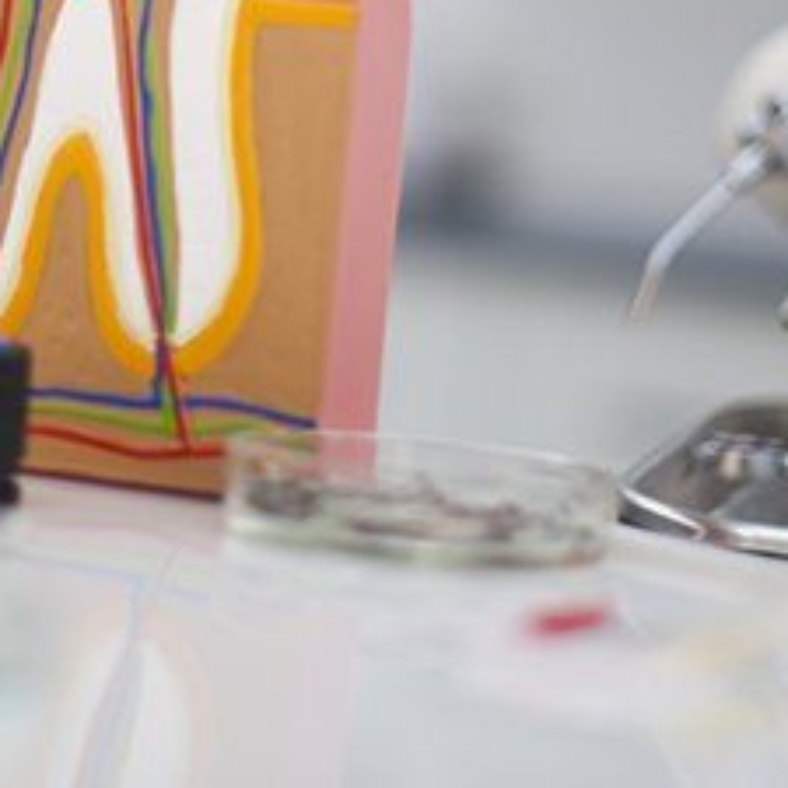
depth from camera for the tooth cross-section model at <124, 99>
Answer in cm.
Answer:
101.7
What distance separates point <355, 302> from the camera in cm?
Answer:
99.4
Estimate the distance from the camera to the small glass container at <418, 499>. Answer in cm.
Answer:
95.5
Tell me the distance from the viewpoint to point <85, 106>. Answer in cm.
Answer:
102.1
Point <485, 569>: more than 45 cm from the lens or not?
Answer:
yes
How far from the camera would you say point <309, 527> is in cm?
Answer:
93.7
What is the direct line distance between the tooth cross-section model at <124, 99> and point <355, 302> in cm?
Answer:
7.1
